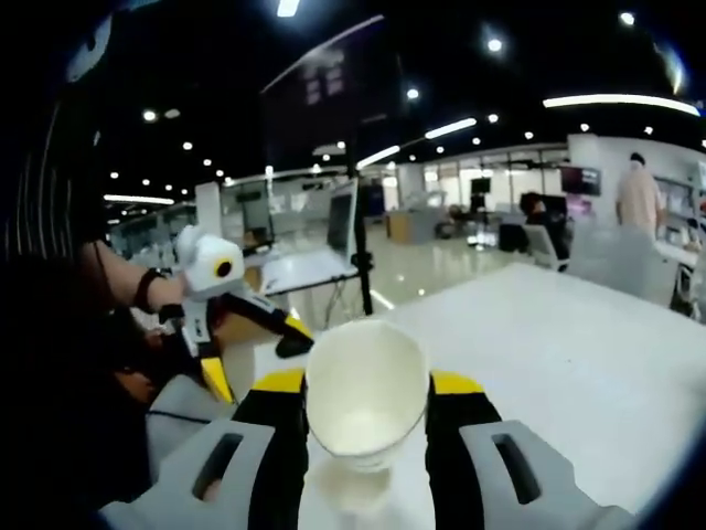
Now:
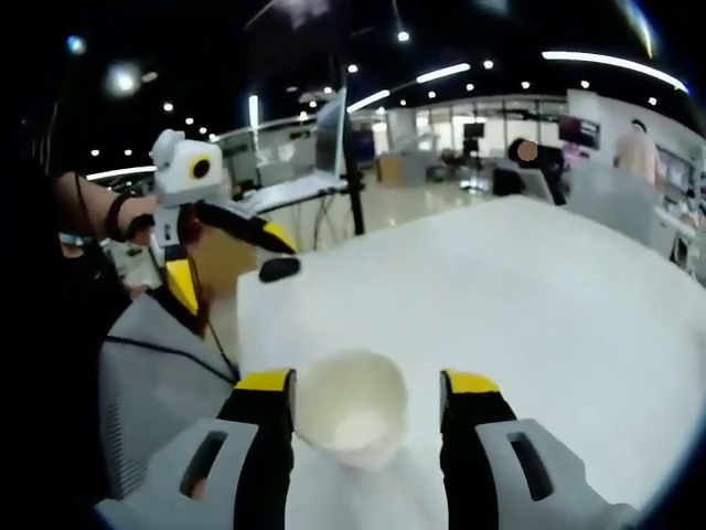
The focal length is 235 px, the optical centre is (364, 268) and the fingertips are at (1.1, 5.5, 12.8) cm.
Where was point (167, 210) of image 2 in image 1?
[195, 303]
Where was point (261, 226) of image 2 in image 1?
[283, 320]
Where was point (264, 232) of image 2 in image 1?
[285, 325]
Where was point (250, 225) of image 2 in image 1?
[273, 318]
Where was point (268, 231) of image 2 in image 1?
[289, 324]
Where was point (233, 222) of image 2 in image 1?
[256, 313]
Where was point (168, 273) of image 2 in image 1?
[202, 368]
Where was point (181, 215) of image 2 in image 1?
[209, 309]
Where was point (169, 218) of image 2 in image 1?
[198, 312]
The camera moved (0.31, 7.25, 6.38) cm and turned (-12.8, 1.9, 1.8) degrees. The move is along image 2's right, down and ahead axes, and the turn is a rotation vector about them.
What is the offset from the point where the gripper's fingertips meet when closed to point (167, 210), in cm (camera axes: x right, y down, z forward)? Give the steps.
In image 1: (195, 303)
Lens distortion: too large to triangulate
Depth ≈ 17.4 cm
Right of the camera ≈ -20.6 cm
Down from the camera ≈ -6.1 cm
Offset = (right, down, depth) − fingertips = (-20.6, -6.1, 17.4) − (1.1, 5.5, 12.8) = (-21.7, -11.6, 4.6) cm
Between the fingers? no
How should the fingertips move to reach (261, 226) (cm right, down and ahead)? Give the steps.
In image 1: (283, 320)
Lens distortion: too large to triangulate
Depth ≈ 24.7 cm
Right of the camera ≈ -11.7 cm
Down from the camera ≈ -4.8 cm
Offset = (right, down, depth) − fingertips = (-11.7, -4.8, 24.7) − (1.1, 5.5, 12.8) = (-12.8, -10.3, 11.9) cm
Between the fingers? no
